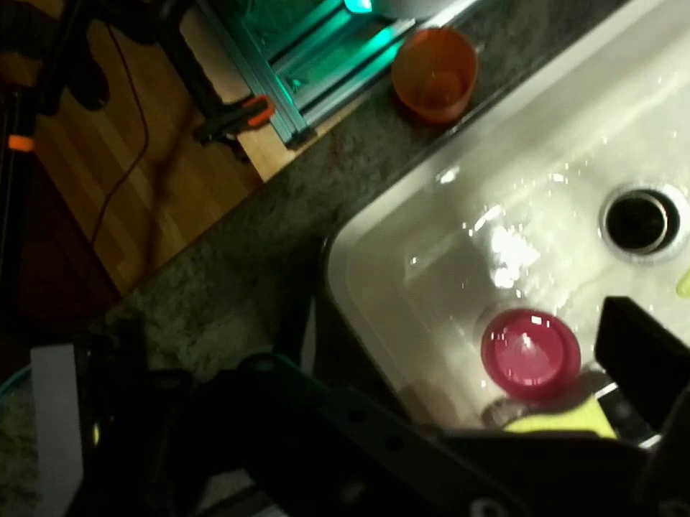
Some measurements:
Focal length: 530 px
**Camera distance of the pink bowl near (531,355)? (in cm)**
That's 72.2 cm.

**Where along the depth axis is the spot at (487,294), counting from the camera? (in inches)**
I'd say 29.4 in.

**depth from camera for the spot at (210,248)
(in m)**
Looks like 0.614 m.

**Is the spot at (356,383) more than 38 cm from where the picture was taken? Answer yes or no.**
yes

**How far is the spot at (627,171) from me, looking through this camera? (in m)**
About 0.719 m.

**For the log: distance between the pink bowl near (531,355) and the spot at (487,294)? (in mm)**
Around 101 mm, point to point.

